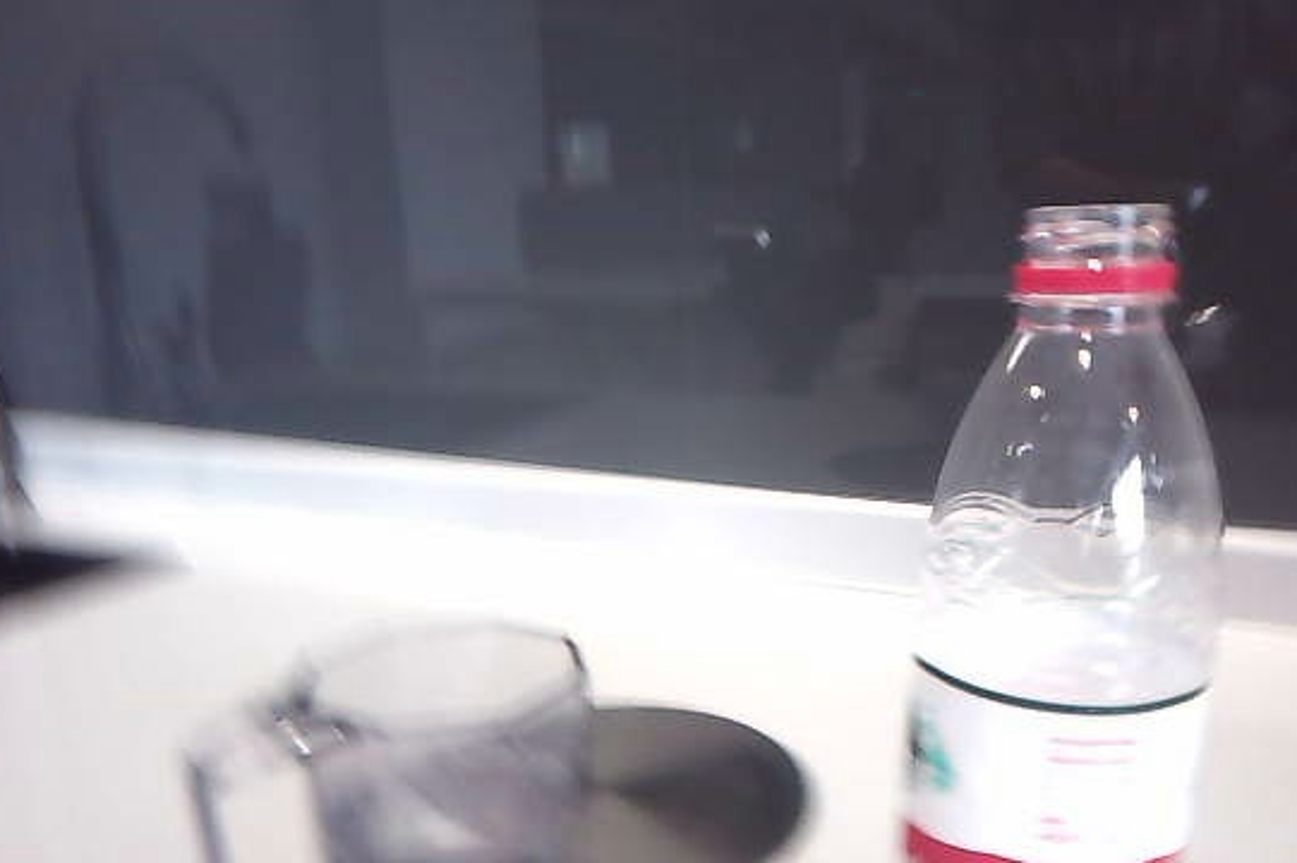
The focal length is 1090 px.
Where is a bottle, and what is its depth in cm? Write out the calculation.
Position in the image: (1075, 521)
Edge pixels: (927, 620), (1210, 651)
Span in pixels = √((1210 − 927)² + (651 − 620)²) = 285 px
Actual span ≈ 5.9 cm
Depth = focal length × actual span / span in pixels = 1090 × 5.9 / 285 = 22.6 cm
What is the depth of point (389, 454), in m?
0.822
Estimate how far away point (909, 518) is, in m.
0.667
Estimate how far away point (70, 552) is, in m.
0.773
